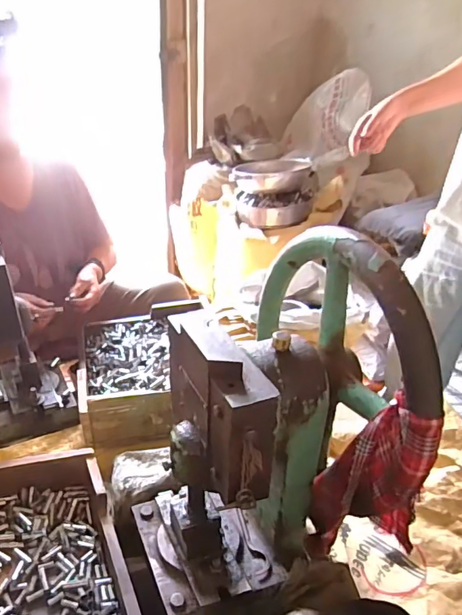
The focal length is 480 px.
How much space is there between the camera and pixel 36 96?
2.31 metres

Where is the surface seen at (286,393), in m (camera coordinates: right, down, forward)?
(0.060, 0.103, 0.554)

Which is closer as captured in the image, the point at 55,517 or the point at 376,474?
the point at 376,474

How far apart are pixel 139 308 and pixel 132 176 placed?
1.23 m

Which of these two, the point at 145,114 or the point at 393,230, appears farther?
the point at 145,114

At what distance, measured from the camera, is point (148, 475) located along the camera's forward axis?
79.5 cm

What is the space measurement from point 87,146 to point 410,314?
2260 mm

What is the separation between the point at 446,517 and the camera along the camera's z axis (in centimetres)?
83.1

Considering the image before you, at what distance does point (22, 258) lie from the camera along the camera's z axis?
4.342 ft

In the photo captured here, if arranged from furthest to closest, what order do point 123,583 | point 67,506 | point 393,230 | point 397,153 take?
point 397,153
point 393,230
point 67,506
point 123,583

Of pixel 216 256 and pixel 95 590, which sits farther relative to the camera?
pixel 216 256

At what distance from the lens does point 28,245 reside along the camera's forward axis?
131.8 cm

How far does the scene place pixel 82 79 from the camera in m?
2.33

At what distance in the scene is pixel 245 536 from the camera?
2.319ft

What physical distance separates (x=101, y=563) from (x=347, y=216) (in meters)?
1.95

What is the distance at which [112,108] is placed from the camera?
94.05 inches

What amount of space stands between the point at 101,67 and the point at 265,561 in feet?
7.31

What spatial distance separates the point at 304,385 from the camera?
22.17 inches

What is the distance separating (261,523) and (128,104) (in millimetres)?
2142

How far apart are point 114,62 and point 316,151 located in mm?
955

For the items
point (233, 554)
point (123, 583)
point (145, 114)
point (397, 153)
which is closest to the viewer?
point (123, 583)

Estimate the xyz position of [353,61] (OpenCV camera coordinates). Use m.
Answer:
(0.523, -1.063, 2.589)

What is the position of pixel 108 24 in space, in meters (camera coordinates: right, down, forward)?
(-0.540, -1.137, 2.248)
